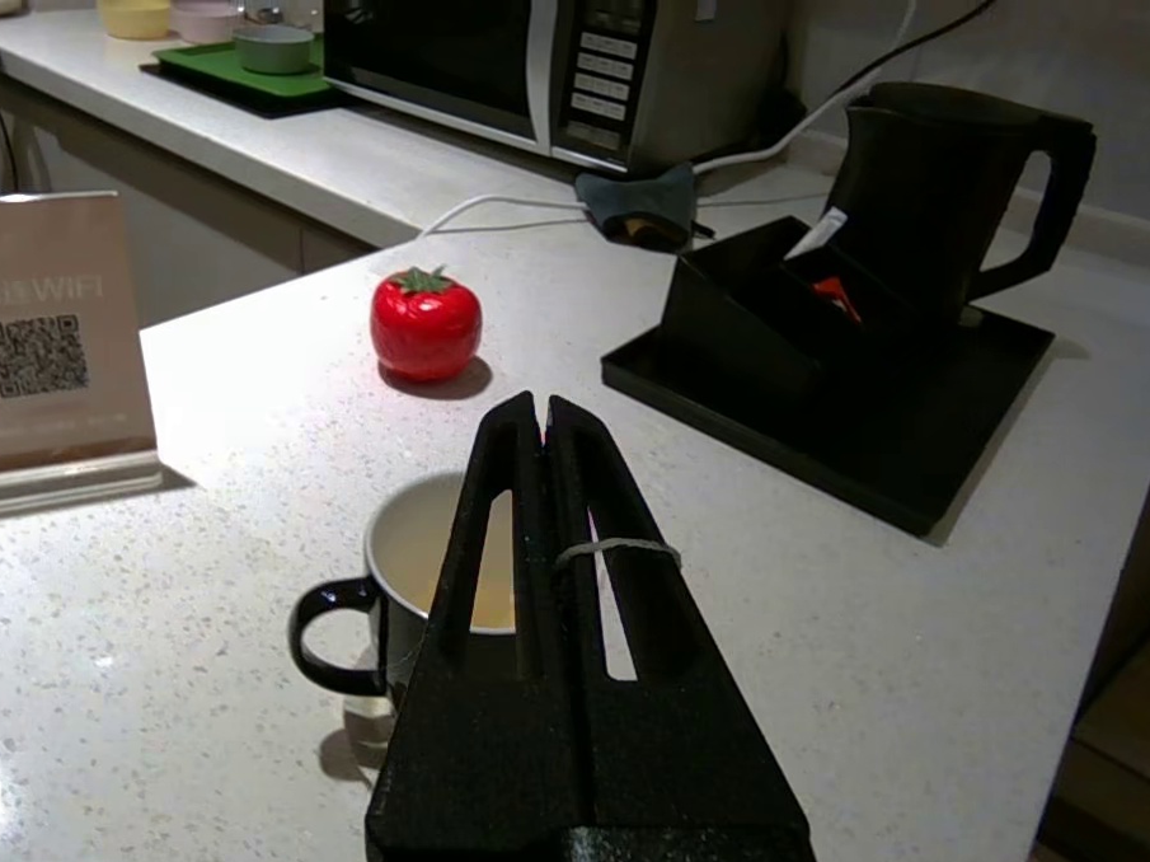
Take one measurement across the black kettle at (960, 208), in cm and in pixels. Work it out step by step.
Actual size ≈ 18.4 cm
Edges: (836, 177), (1065, 235)
Apparent size = √((1065 - 836)² + (235 - 177)²) = 236 px
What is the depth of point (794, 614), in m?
0.44
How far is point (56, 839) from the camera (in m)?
0.31
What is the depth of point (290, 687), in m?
0.38
